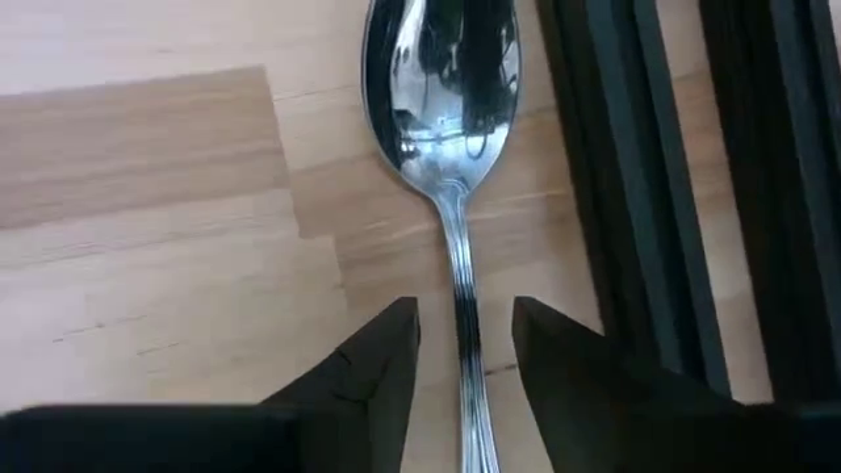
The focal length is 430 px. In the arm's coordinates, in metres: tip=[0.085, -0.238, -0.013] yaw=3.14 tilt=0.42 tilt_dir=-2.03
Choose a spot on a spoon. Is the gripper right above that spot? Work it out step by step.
Spoon: at (447, 118)
Going straight down, the gripper lands at: (464, 311)
Gap right in the image: about -0.006 m
Gap up in the image: about 0.047 m
Image right, in the arm's axes = (cos(yaw), sin(yaw)) = (cos(3.14), sin(3.14)) = (-1.000, 0.002)
Image up, in the arm's axes = (-sin(yaw), cos(yaw)) = (-0.002, -1.000)
Move = gap right * image right + gap up * image up = -0.006 * (-1.000, 0.002) + 0.047 * (-0.002, -1.000) = (0.006, -0.047) m
New position = tip + move = (0.085, -0.238) + (0.006, -0.047) = (0.091, -0.285) m
Distance to move = sqrt(0.006^2 + (-0.047)^2) = 0.047 m
Lined up (within 0.02 m)? 0.047 >= 0.02, so no
